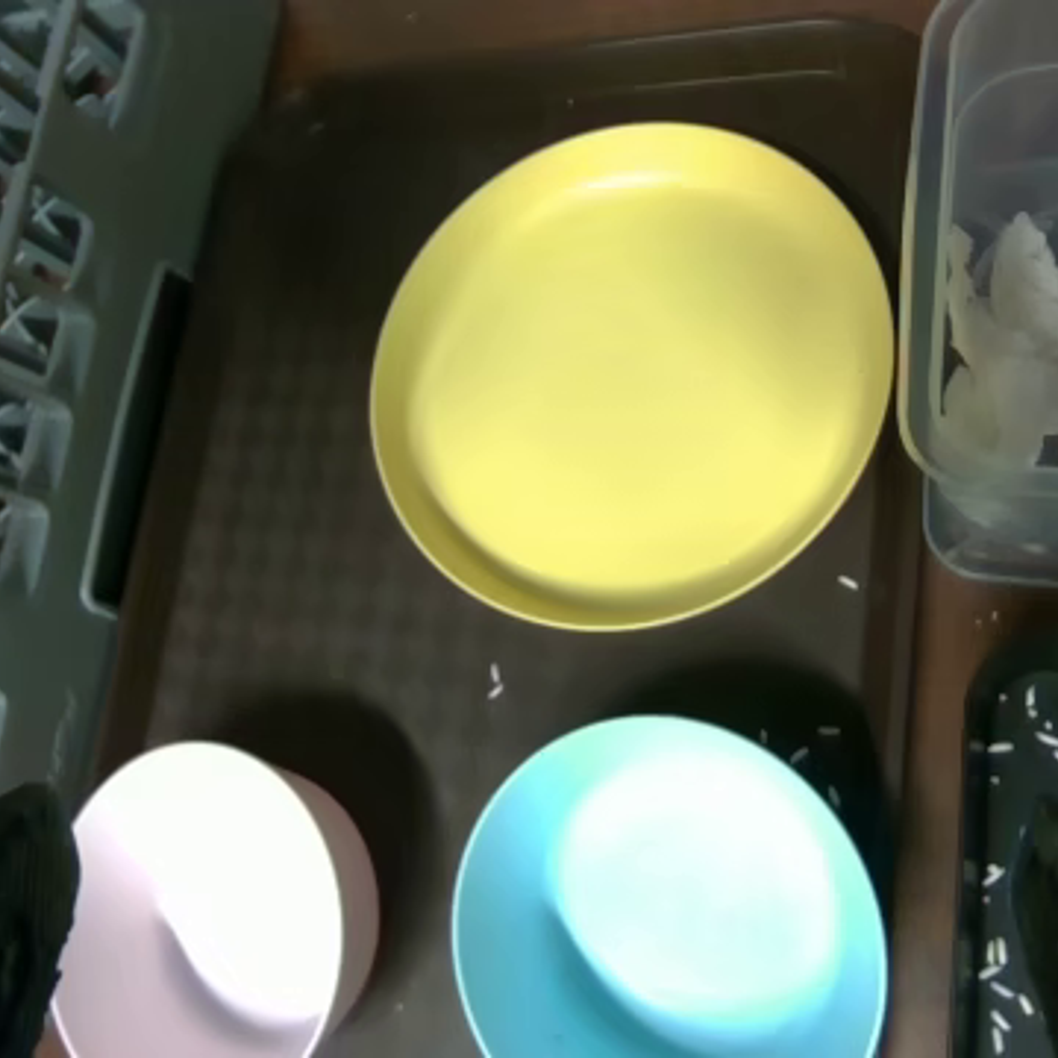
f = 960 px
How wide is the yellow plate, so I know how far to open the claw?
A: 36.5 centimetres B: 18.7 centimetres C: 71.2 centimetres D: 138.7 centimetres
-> B
